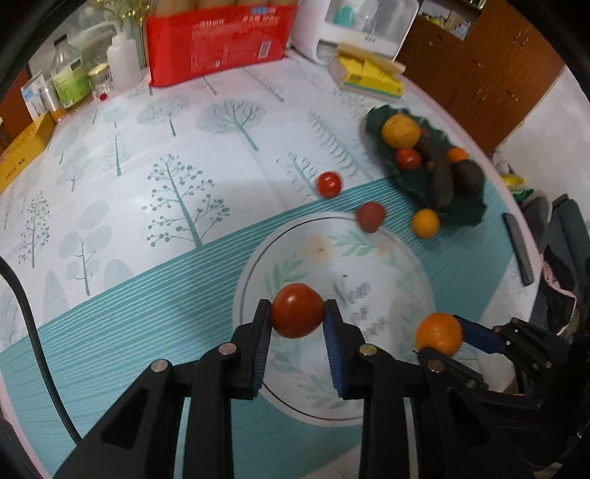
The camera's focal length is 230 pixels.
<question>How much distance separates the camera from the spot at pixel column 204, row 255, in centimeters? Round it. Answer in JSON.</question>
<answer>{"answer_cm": 18}</answer>
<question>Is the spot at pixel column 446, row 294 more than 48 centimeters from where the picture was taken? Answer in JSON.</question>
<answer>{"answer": false}</answer>
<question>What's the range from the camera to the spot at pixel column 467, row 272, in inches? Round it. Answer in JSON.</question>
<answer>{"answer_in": 9}</answer>
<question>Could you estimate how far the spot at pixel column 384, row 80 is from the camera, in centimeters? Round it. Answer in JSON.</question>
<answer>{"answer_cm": 32}</answer>
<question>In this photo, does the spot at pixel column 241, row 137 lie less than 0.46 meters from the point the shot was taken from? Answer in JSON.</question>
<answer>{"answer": true}</answer>
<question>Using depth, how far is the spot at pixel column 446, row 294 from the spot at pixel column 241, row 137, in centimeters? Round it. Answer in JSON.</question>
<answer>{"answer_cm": 30}</answer>
